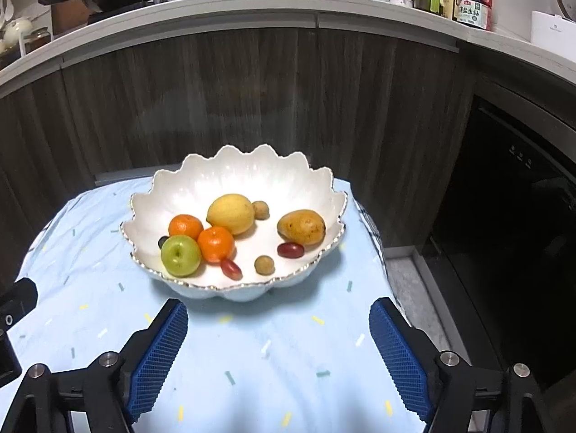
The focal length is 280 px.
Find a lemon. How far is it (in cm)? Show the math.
Pixel: (232, 212)
Edge pixels: (212, 204), (253, 221)
Apparent size = √((253 - 212)² + (221 - 204)²) = 44 px
Actual size ≈ 5.8 cm
Depth = focal length × actual size / apparent size = 280 × 5.8 / 44 = 36.9 cm
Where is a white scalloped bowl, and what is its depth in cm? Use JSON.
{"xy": [285, 181], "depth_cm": 42.8}
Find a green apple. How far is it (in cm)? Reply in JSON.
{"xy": [179, 251], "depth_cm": 30.0}
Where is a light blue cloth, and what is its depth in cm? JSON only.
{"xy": [272, 432], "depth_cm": 19.4}
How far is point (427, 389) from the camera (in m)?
0.06
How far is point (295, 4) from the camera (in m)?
0.41
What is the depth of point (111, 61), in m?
0.45
